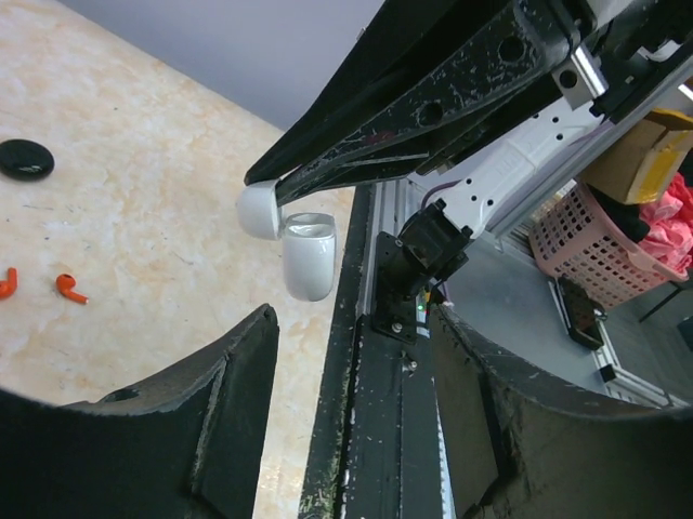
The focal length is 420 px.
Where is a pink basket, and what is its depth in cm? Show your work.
Pixel: (576, 240)
Edges: (547, 214), (638, 294)
Apparent span = √((638 - 547)² + (294 - 214)²) = 121 px
True span ≈ 25.3 cm
Distance from the camera = focal length · true span / apparent span = 420 · 25.3 / 121 = 87.8 cm
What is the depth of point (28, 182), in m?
0.42
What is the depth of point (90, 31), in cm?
62.2
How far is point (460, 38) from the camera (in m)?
0.14
